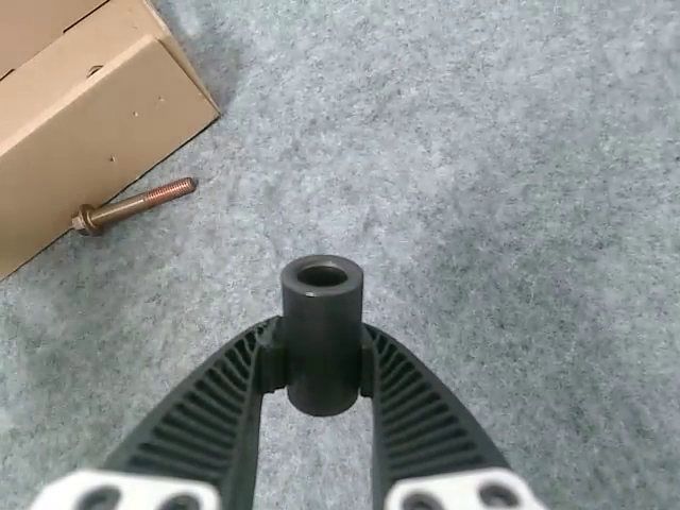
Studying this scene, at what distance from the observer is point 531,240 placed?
226 mm

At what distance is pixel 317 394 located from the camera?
121 mm

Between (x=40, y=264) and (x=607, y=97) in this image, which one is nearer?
(x=607, y=97)

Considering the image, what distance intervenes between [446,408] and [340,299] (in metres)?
0.033

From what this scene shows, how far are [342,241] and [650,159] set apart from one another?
152 millimetres

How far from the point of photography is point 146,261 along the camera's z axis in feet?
0.923

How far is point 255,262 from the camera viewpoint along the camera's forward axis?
26.1 cm

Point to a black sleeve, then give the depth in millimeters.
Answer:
[320,328], 112 millimeters

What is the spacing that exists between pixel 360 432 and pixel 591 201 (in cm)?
15.1

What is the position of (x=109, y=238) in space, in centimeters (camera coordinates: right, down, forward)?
(-14.8, -1.0, 29.6)

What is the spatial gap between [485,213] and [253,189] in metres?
0.132

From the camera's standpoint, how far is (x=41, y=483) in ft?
0.807

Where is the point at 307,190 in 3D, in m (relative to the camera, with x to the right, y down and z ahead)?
(-0.024, -0.036, 0.270)

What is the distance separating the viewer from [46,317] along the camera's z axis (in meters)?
0.286

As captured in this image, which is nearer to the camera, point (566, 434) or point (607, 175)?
point (566, 434)

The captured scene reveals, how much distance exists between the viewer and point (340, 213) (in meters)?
0.259

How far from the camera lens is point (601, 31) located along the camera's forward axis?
25.8 centimetres

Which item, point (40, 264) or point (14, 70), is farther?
point (14, 70)
